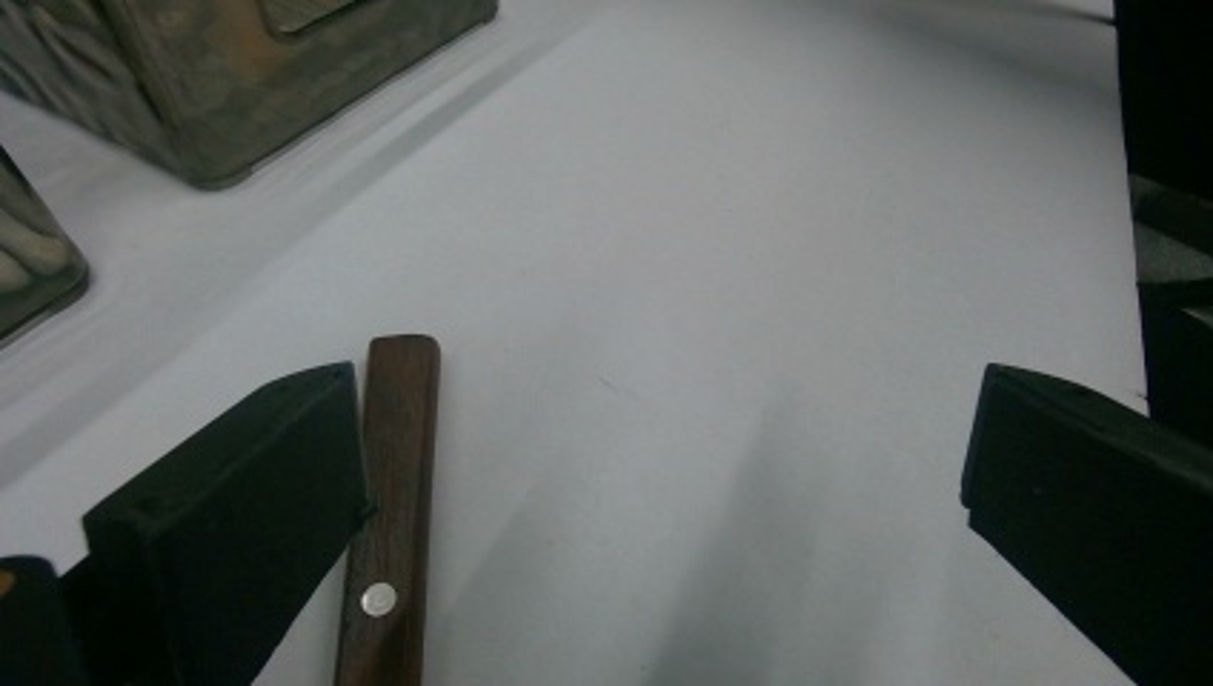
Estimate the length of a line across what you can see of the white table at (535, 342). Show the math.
Physical span ~ 30.2 cm
Opposite edges: (18, 342), (1137, 342)
Apparent span = 1137 - 18 = 1119 px
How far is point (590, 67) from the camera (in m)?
0.246
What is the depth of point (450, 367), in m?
0.154
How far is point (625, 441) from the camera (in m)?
0.147
